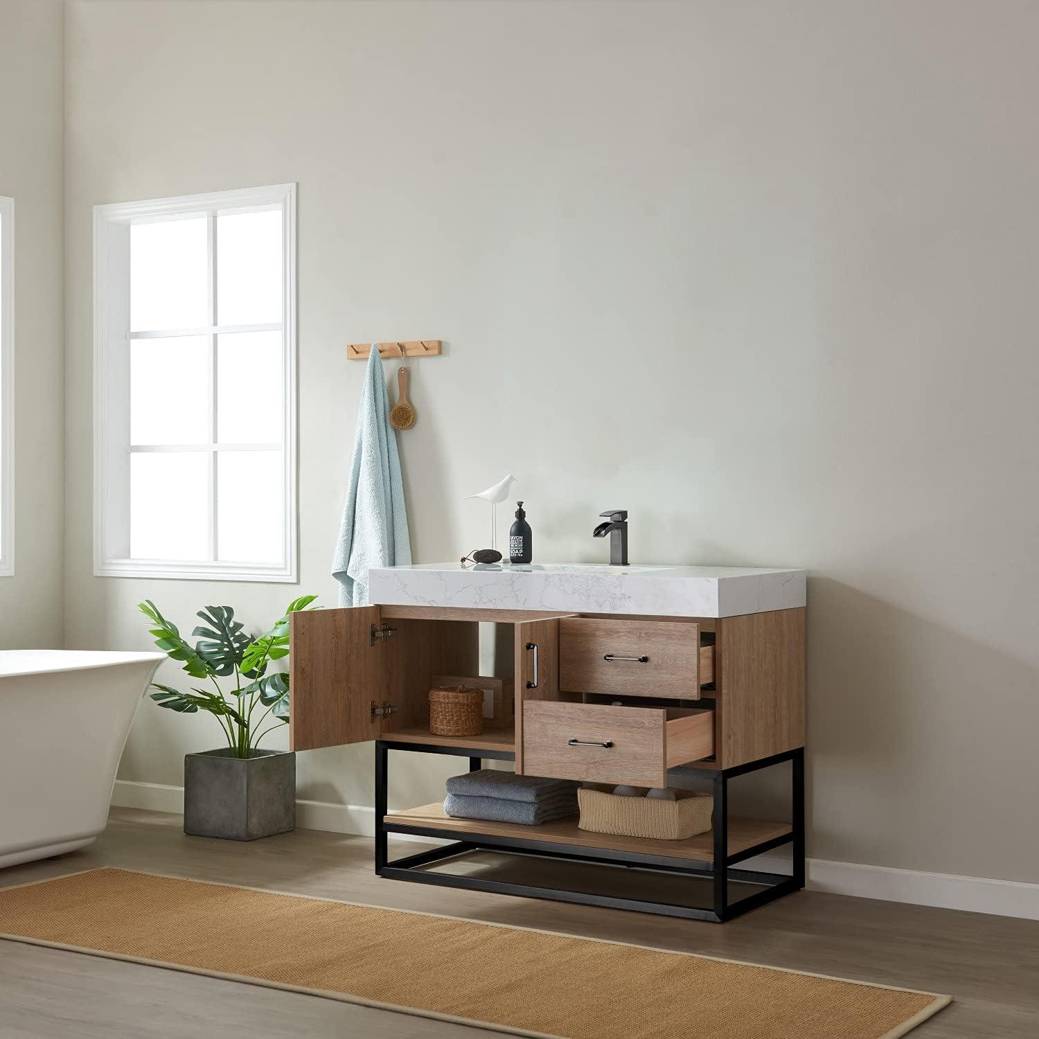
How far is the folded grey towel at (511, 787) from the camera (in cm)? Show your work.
Edges: (447, 779), (576, 792)
Physical size ≈ 35.4 cm
Size in pixels = √((576 - 447)² + (792 - 779)²) = 130 px
Focal length ≈ 1420 px
Distance from the camera = focal length × physical size / size in pixels = 1420 × 35.4 / 130 = 386.7 cm
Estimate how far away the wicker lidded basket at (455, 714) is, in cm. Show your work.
Edges: (429, 711), (483, 711)
Physical size ≈ 15.0 cm
Size in pixels = 483 - 429 = 54 px
Distance from the camera = focal length × physical size / size in pixels = 1420 × 15.0 / 54 = 394.4 cm
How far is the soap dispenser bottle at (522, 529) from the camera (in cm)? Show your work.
Edges: (520, 501), (520, 564)
Physical size ≈ 18.1 cm
Size in pixels = 564 - 501 = 63 px
Distance from the camera = focal length × physical size / size in pixels = 1420 × 18.1 / 63 = 408.0 cm
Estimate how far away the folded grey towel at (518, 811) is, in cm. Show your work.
Edges: (443, 807), (575, 815)
Physical size ≈ 36.1 cm
Size in pixels = √((575 - 443)² + (815 - 807)²) = 132 px
Distance from the camera = focal length × physical size / size in pixels = 1420 × 36.1 / 132 = 388.3 cm
